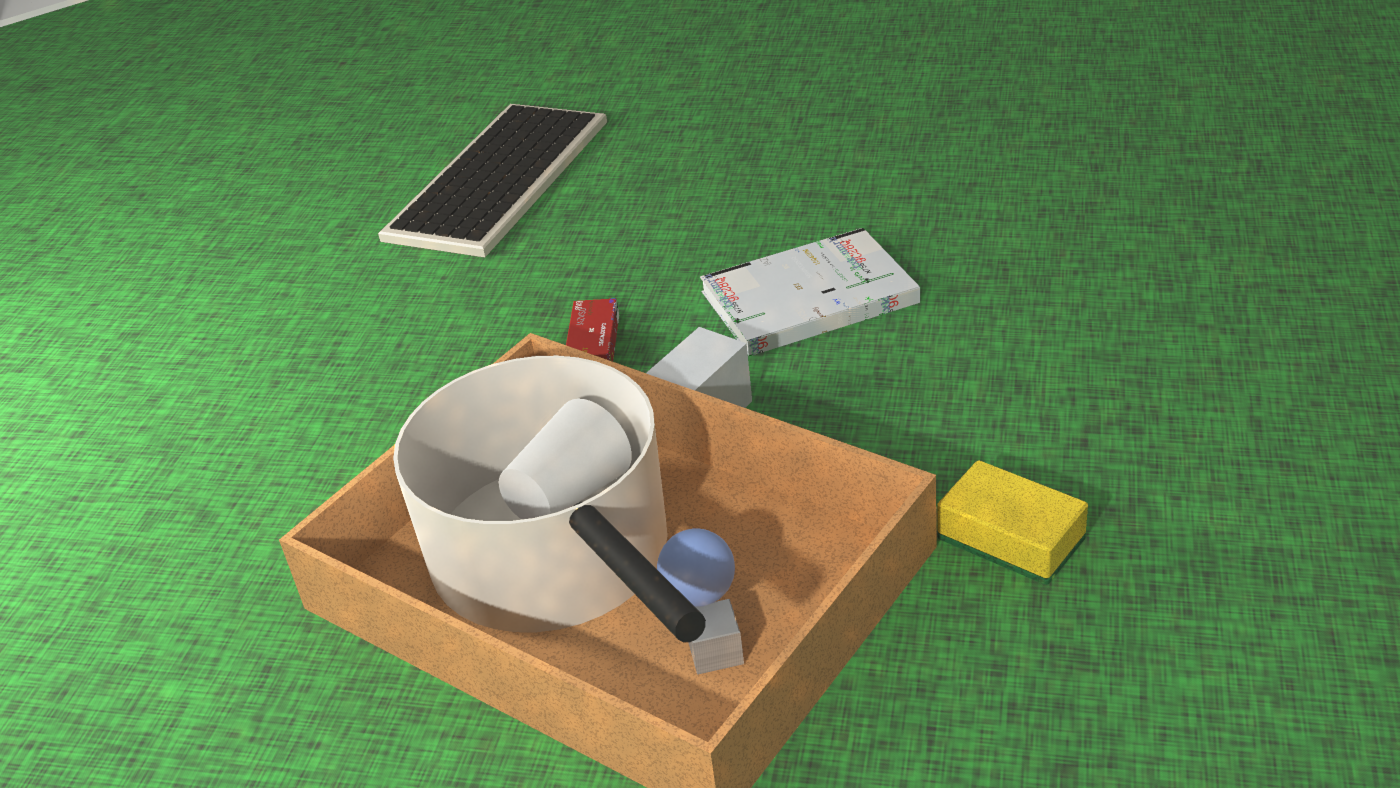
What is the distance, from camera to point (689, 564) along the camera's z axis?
1067 millimetres

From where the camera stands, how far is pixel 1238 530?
3.786 feet

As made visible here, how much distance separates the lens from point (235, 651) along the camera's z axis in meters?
1.159

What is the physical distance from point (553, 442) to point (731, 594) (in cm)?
18.1

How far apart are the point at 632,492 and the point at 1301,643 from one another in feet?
1.601

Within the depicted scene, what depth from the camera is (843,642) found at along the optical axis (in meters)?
1.071

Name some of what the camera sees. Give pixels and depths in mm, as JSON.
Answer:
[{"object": "keyboard", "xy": [493, 180], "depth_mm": 1670}, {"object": "cube", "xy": [717, 639], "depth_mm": 1071}]

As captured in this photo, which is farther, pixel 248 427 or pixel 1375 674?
pixel 248 427

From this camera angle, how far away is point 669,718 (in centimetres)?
106.0

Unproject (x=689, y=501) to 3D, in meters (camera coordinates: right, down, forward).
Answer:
(-0.009, 0.089, 1.238)

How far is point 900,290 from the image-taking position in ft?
4.662

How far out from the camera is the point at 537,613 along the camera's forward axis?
1126 millimetres

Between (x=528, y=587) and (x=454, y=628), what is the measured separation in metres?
0.074

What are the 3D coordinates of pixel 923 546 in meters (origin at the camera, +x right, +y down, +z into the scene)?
(0.171, 0.117, 1.148)

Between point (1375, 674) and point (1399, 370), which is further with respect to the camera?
point (1399, 370)

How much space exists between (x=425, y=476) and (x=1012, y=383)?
51.5cm

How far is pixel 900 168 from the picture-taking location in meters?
1.635

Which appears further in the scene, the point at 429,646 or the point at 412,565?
the point at 412,565
